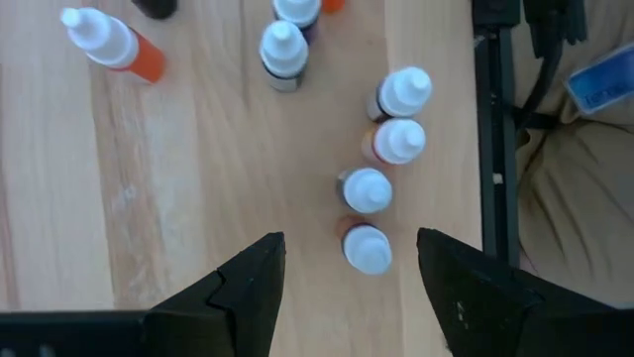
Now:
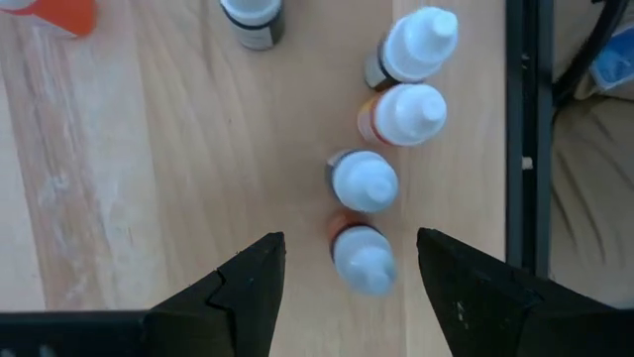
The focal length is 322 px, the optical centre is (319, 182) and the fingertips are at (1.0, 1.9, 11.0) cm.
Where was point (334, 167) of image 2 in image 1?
[344, 181]
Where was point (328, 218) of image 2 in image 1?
[338, 221]
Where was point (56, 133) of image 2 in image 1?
[129, 155]
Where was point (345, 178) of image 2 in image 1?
[352, 188]
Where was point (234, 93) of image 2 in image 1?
[265, 124]
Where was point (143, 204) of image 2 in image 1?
[192, 210]
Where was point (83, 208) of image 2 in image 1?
[146, 214]
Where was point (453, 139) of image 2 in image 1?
[436, 159]
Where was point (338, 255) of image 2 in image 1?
[347, 250]
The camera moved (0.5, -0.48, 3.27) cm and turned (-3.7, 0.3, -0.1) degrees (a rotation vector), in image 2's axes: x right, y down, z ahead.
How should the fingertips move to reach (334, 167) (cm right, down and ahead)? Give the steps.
In image 1: (344, 181)
Lens distortion: small
Without the rotation = (344, 181) rotated by (3.7, -0.3, 0.1) degrees = (342, 160)
Shift in x = 342 - 334 = 8 px, too small to triangulate
Estimated depth ≈ 10.5 cm
Right of the camera = (x - centre x) · depth / focal length = (334 - 319) · 10.5 / 322 = 0.5 cm
Down from the camera = (y - centre y) · depth / focal length = (167 - 182) · 10.5 / 322 = -0.5 cm
Offset = (right, down, depth) - fingertips = (0.5, -0.5, 10.5) - (1.0, 1.9, 11.0) = (-0.5, -2.4, -0.5) cm
Would the fingertips close on that exact spot? no
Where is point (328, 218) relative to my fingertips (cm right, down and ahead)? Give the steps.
In image 1: (338, 221)
Lens distortion: small
Without the rotation = (338, 221) rotated by (3.7, -0.3, 0.1) degrees = (336, 200)
Shift in y = 200 - 218 = -18 px
Pixels from centre = 200 - 182 = 18 px
Depth = (focal length · move down - pixels from centre · move ahead) / shift = (322 · (-0.48) - 18 · 3.27) / (-18) = (-154.56 - 58.86) / (-18) = -213.42 / (-18) = 11.9 cm
Right of the camera = (x - centre x) · depth / focal length = (328 - 319) · 11.9 / 322 = 0.3 cm
Down from the camera = (y - centre y) · depth / focal length = (218 - 182) · 11.9 / 322 = 1.3 cm
Offset = (right, down, depth) - fingertips = (0.3, 1.3, 11.9) - (1.0, 1.9, 11.0) = (-0.7, -0.6, 0.9) cm
Would the fingertips close on that exact spot? maybe
